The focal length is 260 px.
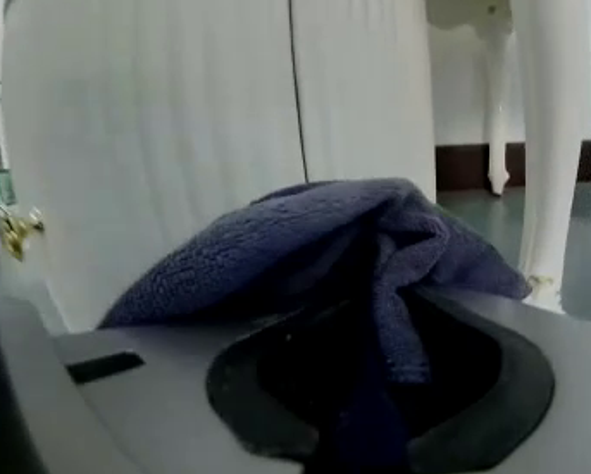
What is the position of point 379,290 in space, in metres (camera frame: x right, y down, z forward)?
(0.031, 0.021, 0.098)

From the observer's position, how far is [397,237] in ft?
0.336

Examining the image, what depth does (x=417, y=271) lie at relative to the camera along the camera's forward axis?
0.323 feet

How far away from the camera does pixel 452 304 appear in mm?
79

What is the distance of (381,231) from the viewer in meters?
0.104

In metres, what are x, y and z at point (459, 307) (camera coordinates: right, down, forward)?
(0.051, 0.026, 0.076)

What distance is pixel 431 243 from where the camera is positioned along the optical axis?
0.097 m

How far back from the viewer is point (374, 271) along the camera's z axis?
102mm

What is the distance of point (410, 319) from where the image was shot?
0.300ft

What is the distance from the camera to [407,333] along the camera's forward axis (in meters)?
0.088

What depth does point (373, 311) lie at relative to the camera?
97 mm
